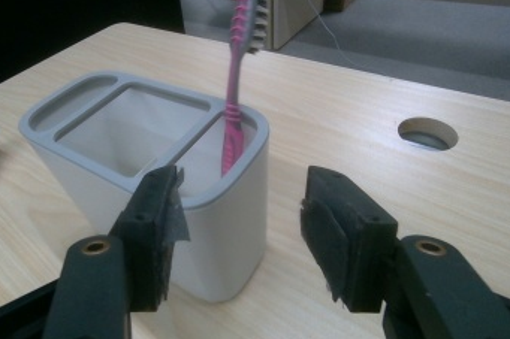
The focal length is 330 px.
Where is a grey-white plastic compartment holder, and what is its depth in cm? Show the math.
Location: (120, 124)
Endpoints: (58, 91), (265, 230)
Apparent size = √((265 - 58)² + (230 - 91)²) = 249 px
Actual size ≈ 16.7 cm
Distance = focal length × actual size / apparent size = 330 × 16.7 / 249 = 22.1 cm
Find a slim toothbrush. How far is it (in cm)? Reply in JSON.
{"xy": [232, 144], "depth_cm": 17.9}
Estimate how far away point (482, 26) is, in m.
1.791
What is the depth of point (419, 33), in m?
1.815
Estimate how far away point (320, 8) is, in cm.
208.0
